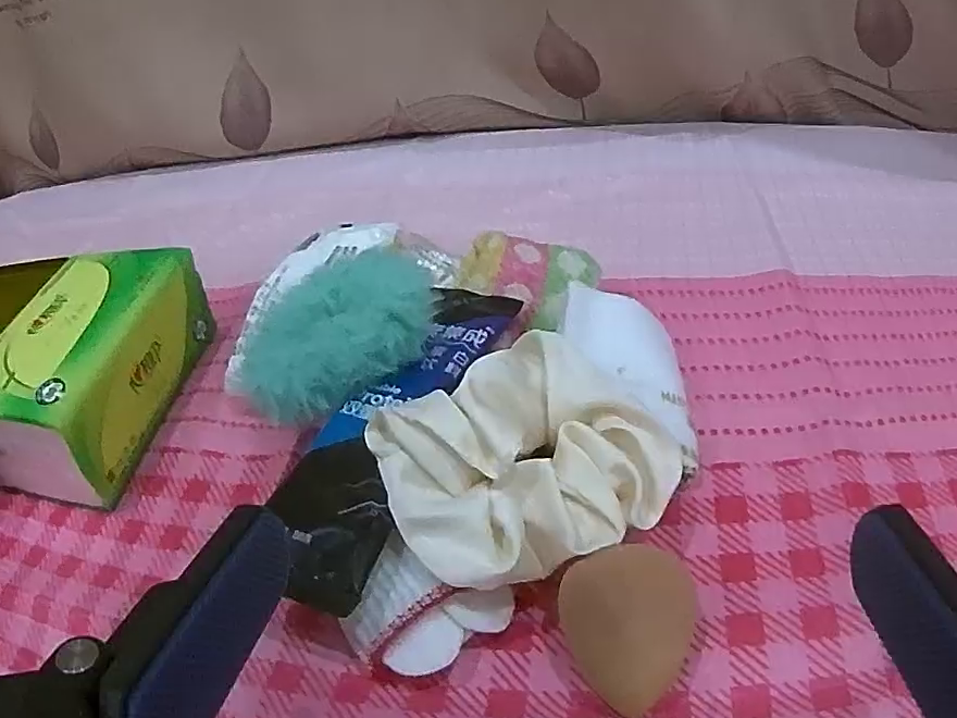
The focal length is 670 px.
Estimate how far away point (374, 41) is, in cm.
49.1
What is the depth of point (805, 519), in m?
0.234
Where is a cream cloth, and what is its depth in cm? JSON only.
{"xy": [486, 518], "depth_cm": 19.2}
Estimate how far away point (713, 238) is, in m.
0.397
